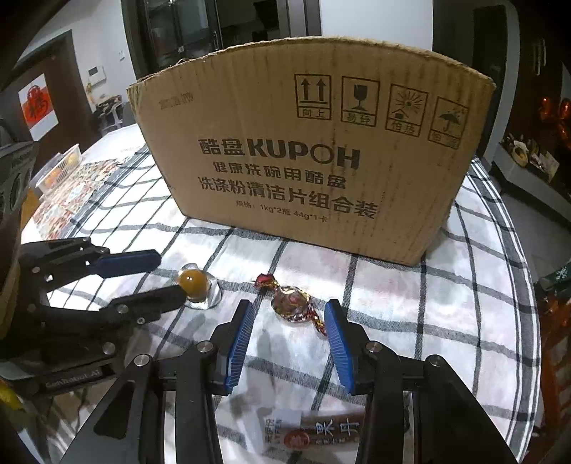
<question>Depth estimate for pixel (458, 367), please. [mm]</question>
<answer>Around 105 mm.</answer>
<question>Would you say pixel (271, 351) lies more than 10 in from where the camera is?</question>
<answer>Nope.</answer>
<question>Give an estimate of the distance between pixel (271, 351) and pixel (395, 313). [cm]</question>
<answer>Around 9.2 cm.</answer>
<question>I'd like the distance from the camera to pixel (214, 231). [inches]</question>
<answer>Around 8.1 in.</answer>
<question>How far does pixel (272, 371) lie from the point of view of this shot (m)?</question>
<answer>Around 0.125 m.</answer>
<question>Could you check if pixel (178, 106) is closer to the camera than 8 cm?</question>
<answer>Nope.</answer>
